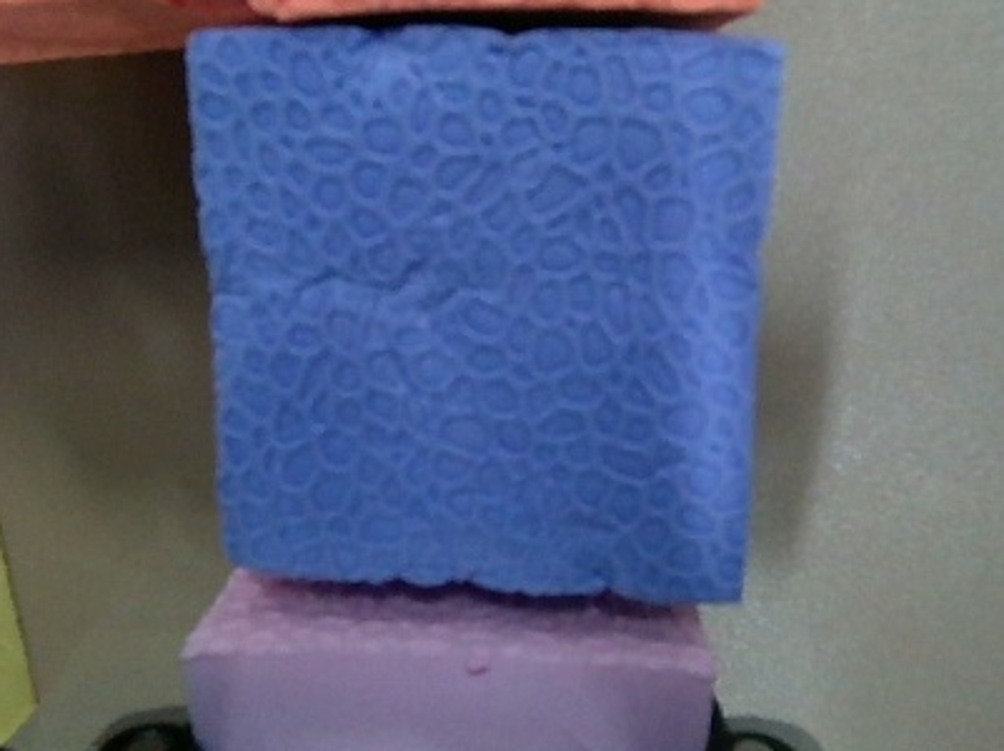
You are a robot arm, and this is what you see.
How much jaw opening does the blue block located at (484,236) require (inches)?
The blue block located at (484,236): about 2 in.

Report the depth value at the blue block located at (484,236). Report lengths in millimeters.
Depth: 95 mm.

